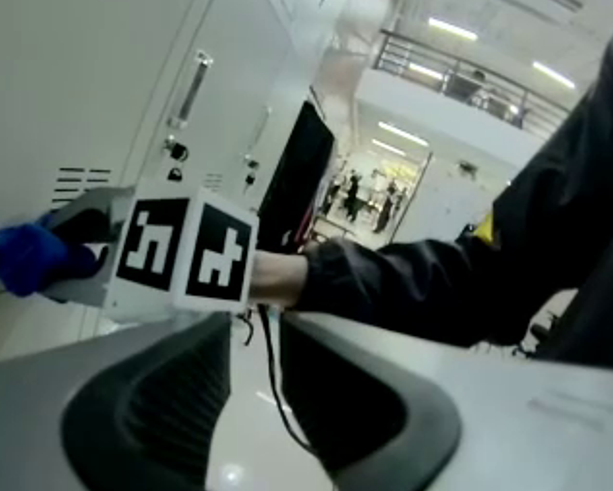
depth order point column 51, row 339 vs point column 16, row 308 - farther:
point column 51, row 339
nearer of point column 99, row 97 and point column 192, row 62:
point column 99, row 97
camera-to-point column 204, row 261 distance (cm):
15
